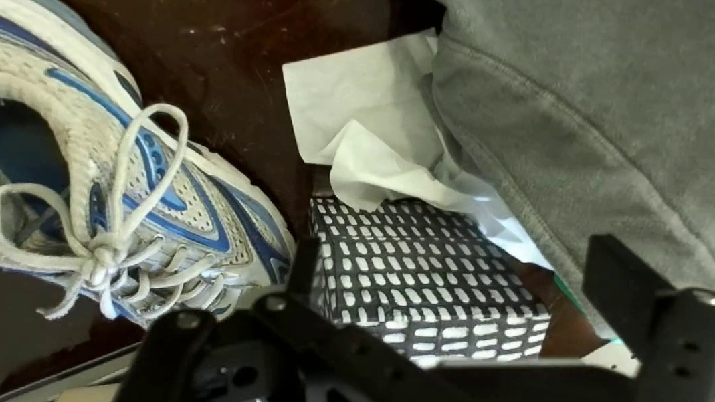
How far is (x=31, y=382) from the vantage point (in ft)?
1.206

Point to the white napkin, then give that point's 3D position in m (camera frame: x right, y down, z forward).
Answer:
(382, 156), at (0.016, -0.028, 0.309)

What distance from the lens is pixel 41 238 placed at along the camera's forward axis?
0.233 meters

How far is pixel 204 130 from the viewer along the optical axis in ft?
1.004

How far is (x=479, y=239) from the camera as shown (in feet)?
0.995

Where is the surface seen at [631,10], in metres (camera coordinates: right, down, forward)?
(0.123, -0.086, 0.217)

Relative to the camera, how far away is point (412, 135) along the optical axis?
12.55 inches

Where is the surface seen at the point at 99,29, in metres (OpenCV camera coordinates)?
(-0.143, -0.095, 0.273)

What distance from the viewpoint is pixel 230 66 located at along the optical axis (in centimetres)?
29.2

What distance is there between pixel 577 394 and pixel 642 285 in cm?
5.5

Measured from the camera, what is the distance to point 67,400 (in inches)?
12.90

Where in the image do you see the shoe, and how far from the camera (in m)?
(93, 139), 0.215 m

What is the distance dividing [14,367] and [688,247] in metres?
0.433

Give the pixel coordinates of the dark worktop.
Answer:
[254,15]

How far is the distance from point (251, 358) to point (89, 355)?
31.7cm

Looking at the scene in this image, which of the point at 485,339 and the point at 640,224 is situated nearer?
the point at 640,224

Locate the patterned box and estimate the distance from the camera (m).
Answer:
(428, 270), 0.263 m

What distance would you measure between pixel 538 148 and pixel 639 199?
0.051 metres

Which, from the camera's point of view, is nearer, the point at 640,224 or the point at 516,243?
the point at 640,224

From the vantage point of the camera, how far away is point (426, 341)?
0.236 metres

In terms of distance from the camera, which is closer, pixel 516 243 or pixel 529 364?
pixel 529 364
